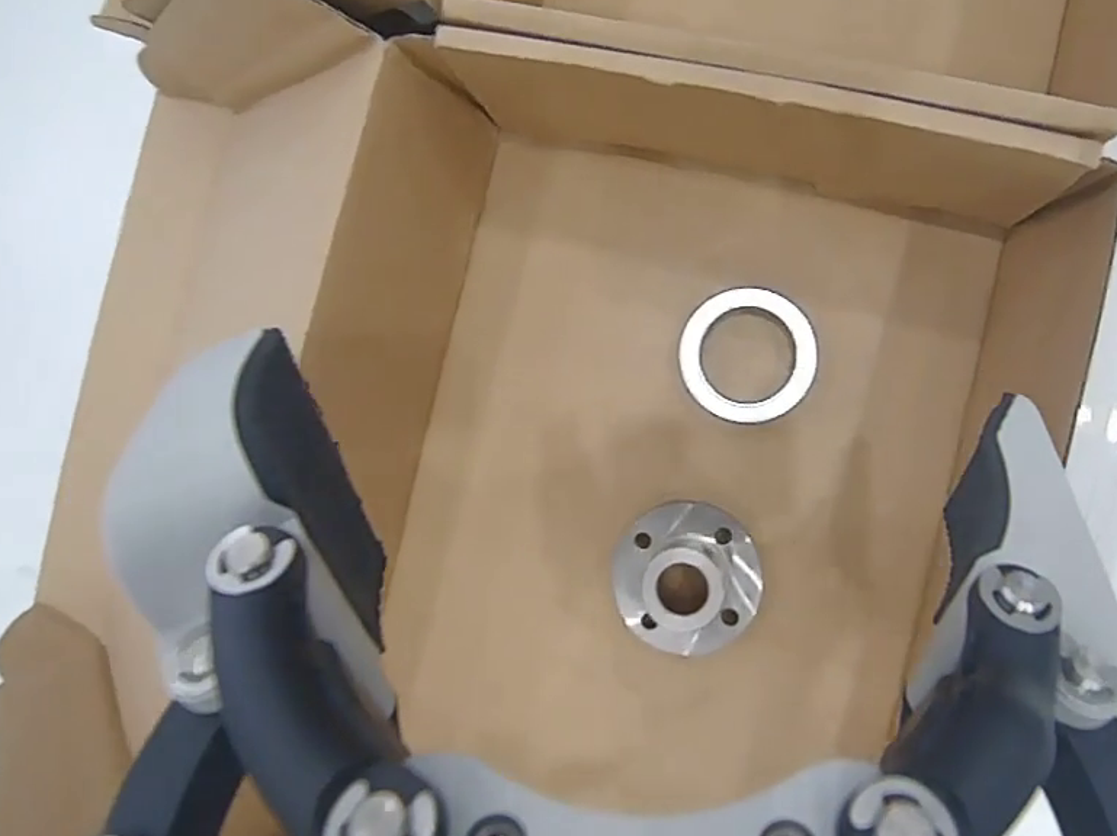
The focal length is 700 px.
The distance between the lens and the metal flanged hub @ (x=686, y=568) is 10.2 in.
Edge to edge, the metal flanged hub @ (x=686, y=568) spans 2.2 in.
